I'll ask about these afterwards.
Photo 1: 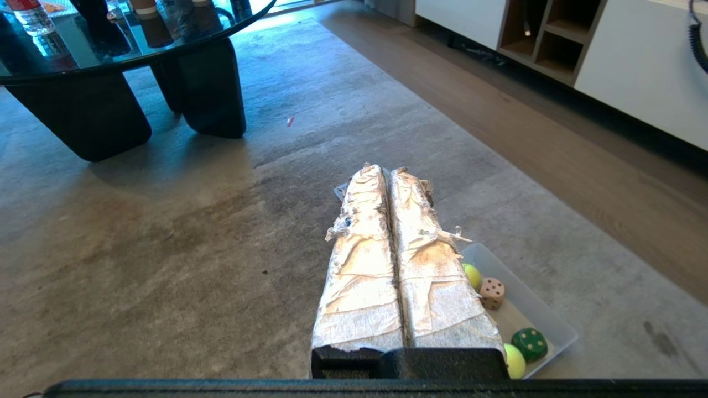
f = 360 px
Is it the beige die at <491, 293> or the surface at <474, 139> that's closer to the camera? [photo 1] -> The beige die at <491, 293>
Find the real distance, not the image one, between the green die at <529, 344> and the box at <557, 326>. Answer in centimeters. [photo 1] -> 7.6 centimetres
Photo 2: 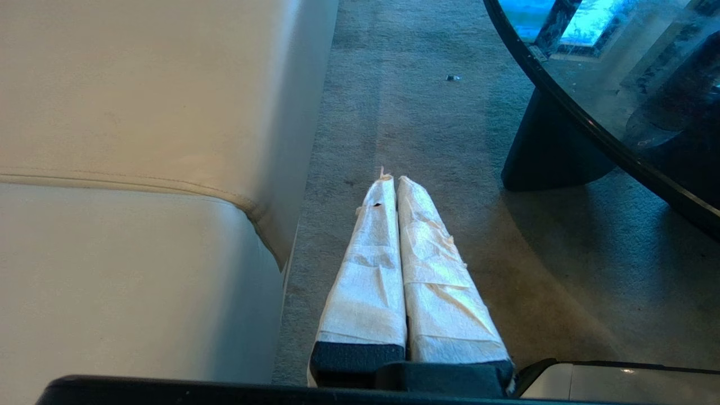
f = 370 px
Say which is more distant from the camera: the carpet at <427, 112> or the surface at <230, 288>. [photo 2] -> The carpet at <427, 112>
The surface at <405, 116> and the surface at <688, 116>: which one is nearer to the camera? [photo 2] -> The surface at <688, 116>
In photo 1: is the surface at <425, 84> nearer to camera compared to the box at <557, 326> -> Nope
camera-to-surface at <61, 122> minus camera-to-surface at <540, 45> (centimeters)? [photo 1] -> -17.4 centimetres
